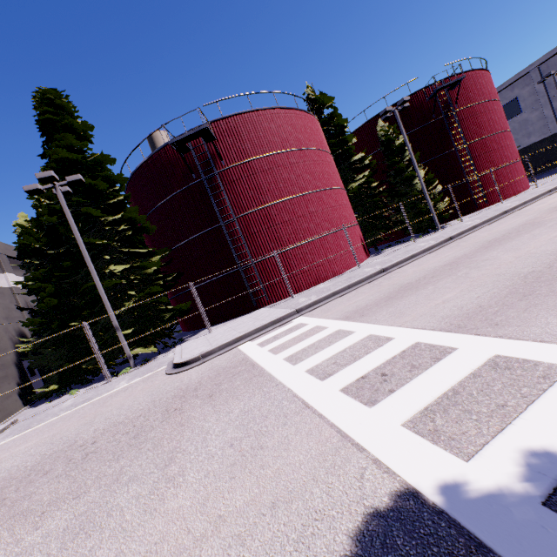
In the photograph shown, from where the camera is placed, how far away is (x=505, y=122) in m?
27.2

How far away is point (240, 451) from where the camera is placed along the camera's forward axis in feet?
13.4

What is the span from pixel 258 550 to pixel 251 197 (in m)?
17.3

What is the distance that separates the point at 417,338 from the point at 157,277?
48.4ft

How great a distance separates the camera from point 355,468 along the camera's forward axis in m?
2.98

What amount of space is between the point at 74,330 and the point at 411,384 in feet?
60.8

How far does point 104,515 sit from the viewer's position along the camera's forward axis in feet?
12.7

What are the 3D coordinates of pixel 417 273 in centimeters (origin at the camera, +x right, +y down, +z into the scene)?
(542, -19, 1088)

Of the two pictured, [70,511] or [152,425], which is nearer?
[70,511]

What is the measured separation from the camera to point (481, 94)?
25.8 m

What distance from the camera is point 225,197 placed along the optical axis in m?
17.5

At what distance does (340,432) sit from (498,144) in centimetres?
3304

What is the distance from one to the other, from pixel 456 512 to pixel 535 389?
70.5 inches

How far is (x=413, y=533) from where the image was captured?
2.17 meters

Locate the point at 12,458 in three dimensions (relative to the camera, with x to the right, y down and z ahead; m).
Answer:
(-7.71, 5.21, 8.08)

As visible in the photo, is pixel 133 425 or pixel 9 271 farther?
pixel 9 271

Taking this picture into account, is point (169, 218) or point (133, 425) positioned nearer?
point (133, 425)

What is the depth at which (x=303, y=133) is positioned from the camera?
20.0 metres

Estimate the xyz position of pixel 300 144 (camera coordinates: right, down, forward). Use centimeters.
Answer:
(156, -941, 1962)

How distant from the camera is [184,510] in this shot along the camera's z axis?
3361 millimetres

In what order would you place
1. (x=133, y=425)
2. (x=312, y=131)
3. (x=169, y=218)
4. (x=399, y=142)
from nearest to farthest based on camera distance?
1. (x=133, y=425)
2. (x=169, y=218)
3. (x=312, y=131)
4. (x=399, y=142)

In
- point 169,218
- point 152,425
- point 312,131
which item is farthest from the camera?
point 312,131

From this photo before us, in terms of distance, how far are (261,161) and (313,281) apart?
28.1 ft
